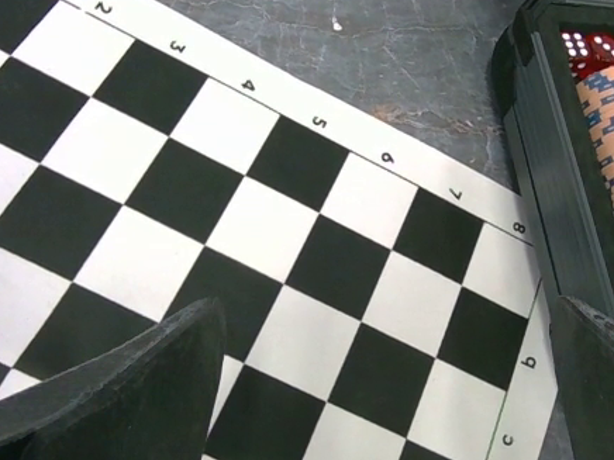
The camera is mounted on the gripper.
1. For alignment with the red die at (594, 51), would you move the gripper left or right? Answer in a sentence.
In this image, the red die at (594, 51) sits on the gripper's right.
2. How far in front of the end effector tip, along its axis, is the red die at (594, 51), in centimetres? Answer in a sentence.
Along where the gripper points, the separation between its tips and the red die at (594, 51) is 18.0 cm.
